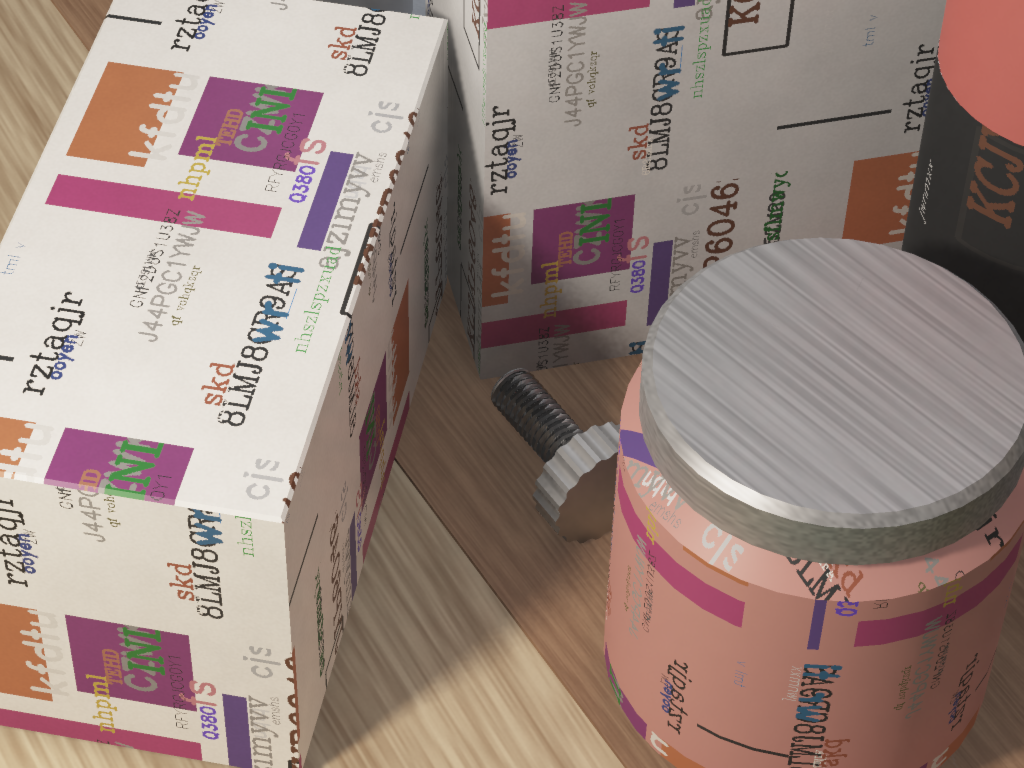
The jar @ (816, 511) sits 51 cm from the camera.
The bolt @ (567, 455) sits 61 cm from the camera.
Looking through the camera, the surface at (815, 572) is about 52 cm away.
Relative to the camera, the surface at (345, 495) sits at a depth of 58 cm.
